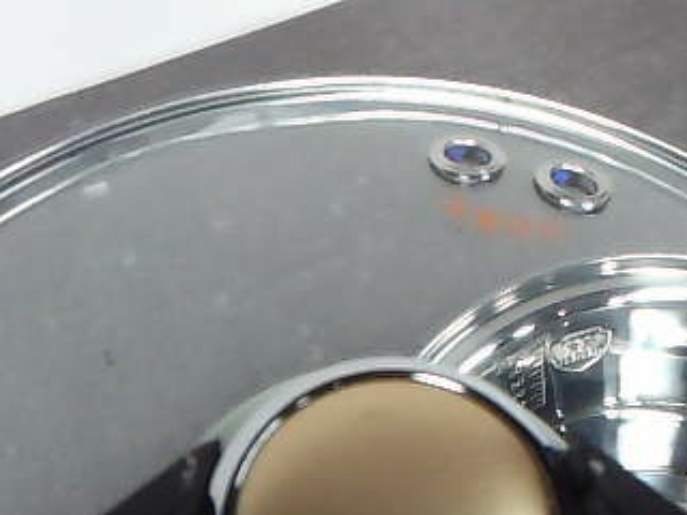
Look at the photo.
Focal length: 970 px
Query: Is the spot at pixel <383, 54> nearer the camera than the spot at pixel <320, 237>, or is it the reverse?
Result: The spot at pixel <320, 237>
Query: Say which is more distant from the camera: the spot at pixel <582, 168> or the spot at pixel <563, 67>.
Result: The spot at pixel <563, 67>
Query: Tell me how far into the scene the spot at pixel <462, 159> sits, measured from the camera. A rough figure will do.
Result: 19 cm
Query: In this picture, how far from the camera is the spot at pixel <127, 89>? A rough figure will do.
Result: 81 cm
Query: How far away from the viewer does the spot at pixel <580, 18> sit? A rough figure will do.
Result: 77 cm
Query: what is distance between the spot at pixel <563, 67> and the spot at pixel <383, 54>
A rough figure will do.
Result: 15 cm
